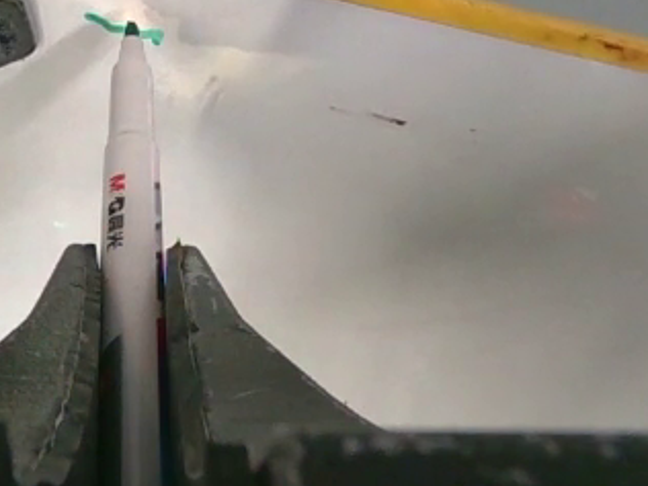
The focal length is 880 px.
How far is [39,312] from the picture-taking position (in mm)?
106

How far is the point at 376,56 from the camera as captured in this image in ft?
0.606

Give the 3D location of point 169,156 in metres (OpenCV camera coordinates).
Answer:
(-0.035, -0.020, 0.198)

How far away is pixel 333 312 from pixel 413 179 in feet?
0.134

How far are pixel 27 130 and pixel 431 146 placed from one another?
0.297ft

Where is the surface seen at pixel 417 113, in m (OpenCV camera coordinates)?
(0.019, -0.027, 0.192)

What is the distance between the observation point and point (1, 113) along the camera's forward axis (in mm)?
193

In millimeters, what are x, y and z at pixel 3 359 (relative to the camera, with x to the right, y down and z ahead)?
(-34, 13, 91)

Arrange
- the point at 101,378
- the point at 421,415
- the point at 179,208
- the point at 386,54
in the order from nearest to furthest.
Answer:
the point at 101,378 → the point at 386,54 → the point at 179,208 → the point at 421,415

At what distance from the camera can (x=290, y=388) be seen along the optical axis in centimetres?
8.8

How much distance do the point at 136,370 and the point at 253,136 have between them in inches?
4.27

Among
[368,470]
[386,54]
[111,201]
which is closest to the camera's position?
[368,470]

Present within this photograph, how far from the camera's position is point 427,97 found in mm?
190

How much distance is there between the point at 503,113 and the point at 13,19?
4.08 inches

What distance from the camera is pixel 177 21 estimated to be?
18.1 centimetres

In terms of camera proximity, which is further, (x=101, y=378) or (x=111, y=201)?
(x=111, y=201)

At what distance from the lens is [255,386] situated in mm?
88

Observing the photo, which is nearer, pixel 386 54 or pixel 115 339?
pixel 115 339

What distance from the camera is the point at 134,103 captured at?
0.159 metres

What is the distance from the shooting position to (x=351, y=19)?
180 mm

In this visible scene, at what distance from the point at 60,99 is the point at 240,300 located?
0.066 m

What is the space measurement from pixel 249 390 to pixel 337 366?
0.144 metres
